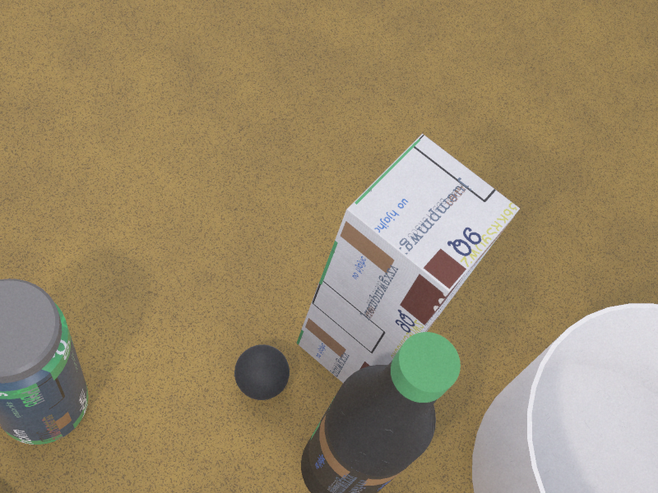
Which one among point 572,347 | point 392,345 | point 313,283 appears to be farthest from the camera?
point 313,283

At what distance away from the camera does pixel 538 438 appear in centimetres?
61.5

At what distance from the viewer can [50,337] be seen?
1.447 feet

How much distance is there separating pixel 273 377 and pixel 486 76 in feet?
1.252

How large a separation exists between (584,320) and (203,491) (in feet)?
0.935

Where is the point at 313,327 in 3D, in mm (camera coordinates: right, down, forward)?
(-11, 58, 578)

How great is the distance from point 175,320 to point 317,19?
0.335m

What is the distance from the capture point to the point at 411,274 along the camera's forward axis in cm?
43.9

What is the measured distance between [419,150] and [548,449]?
0.281 metres

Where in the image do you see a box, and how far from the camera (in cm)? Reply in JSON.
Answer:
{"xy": [400, 258], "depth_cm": 43.5}

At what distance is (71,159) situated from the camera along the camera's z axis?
662 mm

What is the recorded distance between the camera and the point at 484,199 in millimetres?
455

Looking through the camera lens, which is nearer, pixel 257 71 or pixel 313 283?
pixel 313 283

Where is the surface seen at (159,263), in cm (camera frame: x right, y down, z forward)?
(-13.3, 1.3, 63.3)

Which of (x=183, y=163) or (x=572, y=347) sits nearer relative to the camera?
(x=572, y=347)

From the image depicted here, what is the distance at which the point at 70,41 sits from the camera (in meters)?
0.715

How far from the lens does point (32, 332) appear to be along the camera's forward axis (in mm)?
441

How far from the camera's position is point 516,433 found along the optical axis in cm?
51.6
